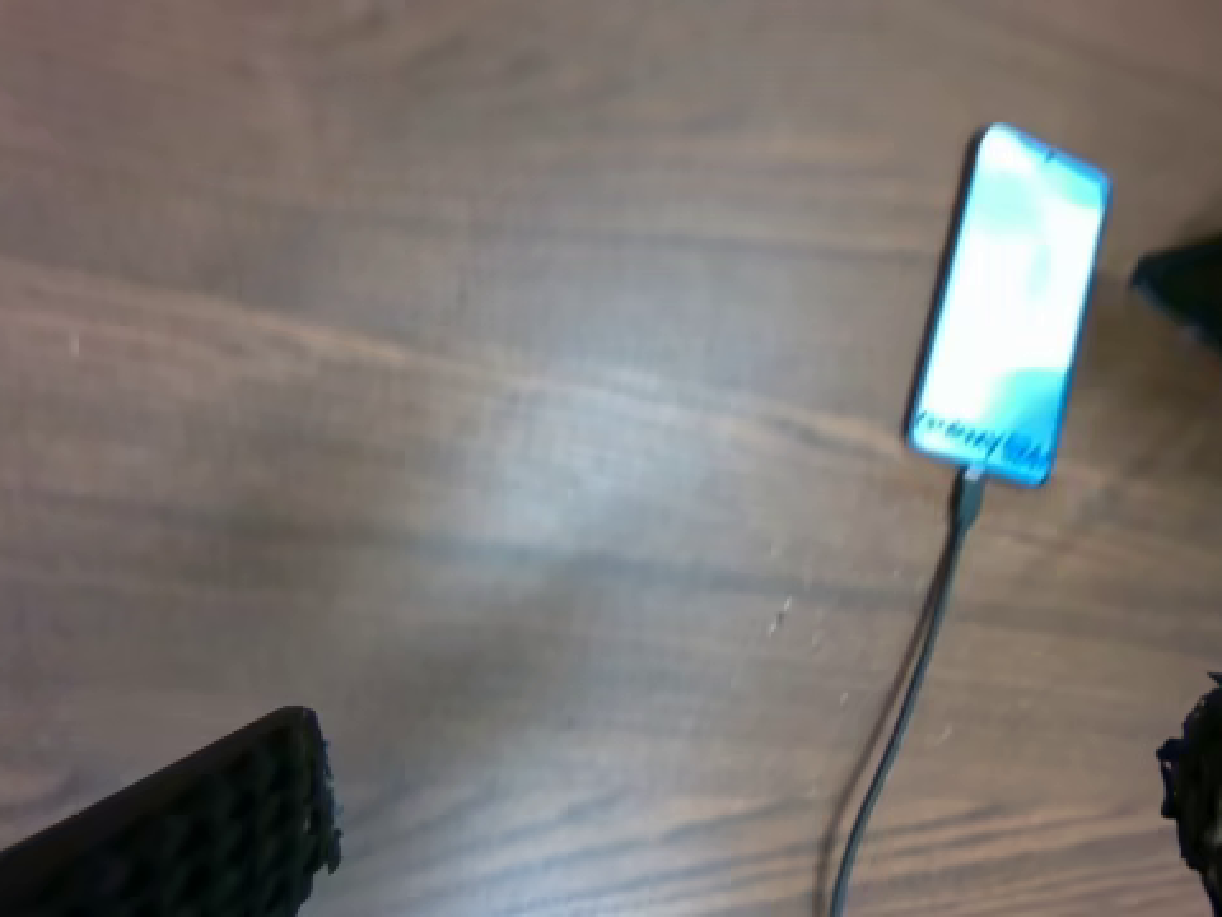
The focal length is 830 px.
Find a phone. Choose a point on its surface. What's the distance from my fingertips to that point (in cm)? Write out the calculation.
Where the fingertips would meet: pixel (724, 753), depth ≈ 9.5 cm
Phone: pixel (1027, 227), depth ≈ 38.6 cm
Ahead = object depth − fingertip depth = 38.6 − 9.5 = 29.1 cm
Right of the fingertips ≈ 13.9 cm
Down from the fingertips ≈ -14.2 cm
Distance = √(ahead² + right² + down²) = √(29.1² + 13.9² + (-14.2)²) = 35.2 cm
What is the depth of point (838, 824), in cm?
35.2
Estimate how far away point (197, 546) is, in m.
0.282
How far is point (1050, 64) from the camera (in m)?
0.405
